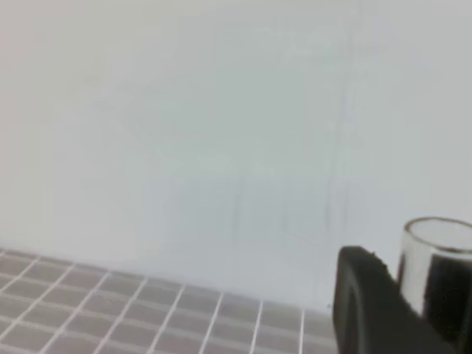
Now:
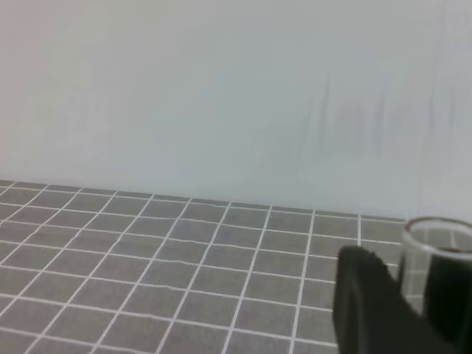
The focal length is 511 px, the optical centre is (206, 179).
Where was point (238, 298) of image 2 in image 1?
out of view
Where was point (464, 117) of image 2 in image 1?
[353, 222]
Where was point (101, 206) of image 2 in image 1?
[20, 271]
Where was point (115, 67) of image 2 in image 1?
[52, 141]
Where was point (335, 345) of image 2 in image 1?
out of view
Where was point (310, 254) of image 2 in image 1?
[209, 334]
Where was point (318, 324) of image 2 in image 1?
out of view
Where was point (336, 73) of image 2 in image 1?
[247, 172]
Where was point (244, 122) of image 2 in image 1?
[165, 205]
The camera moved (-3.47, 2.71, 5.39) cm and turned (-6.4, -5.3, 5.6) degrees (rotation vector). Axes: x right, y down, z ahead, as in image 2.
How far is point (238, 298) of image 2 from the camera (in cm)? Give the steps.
In image 1: out of view, so can't triangulate
Depth: about 44.3 cm
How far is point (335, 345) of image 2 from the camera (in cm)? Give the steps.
In image 1: out of view, so can't triangulate
Depth: about 38.8 cm
